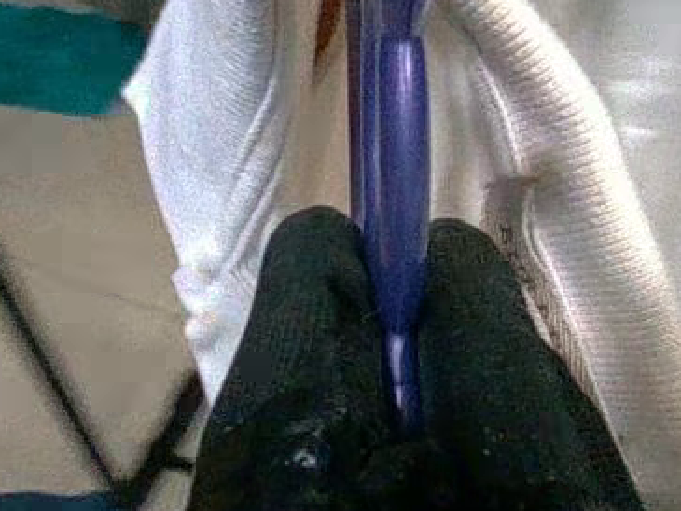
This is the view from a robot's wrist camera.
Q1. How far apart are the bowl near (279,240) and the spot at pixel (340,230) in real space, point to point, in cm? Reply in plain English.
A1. I can't find the bowl in this picture.

Q2. Can the camera see the white knitted garment right now? Yes or no?
A2. yes

Q3. Tell me the distance between the camera and the spot at pixel (275,293). Answer in cm. Reply in plain English.
A3. About 7.4 centimetres.

